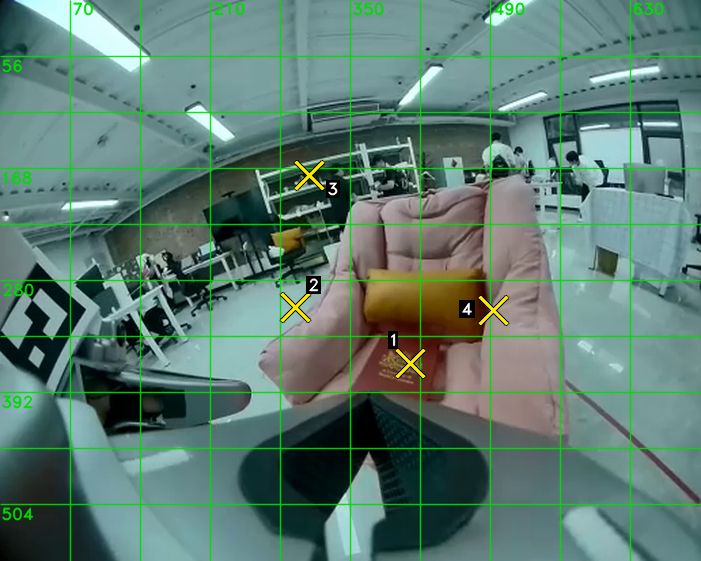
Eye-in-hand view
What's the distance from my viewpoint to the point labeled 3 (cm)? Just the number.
389
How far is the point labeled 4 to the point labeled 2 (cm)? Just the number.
219
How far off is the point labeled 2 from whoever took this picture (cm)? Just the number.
236
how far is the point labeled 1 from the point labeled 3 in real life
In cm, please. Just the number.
423
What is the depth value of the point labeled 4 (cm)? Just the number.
42
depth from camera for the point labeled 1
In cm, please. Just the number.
47
